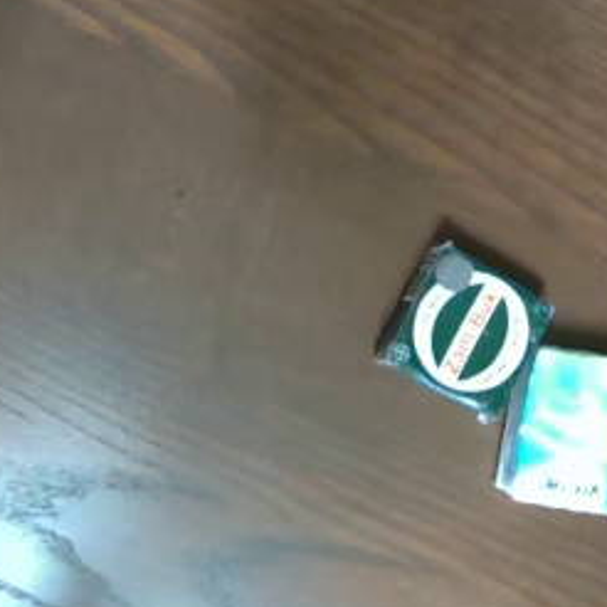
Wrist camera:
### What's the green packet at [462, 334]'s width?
Something like 0.065 m.

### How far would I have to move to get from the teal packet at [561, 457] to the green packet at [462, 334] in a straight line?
0.075 m

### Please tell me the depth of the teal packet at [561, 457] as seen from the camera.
Roughly 0.377 m.

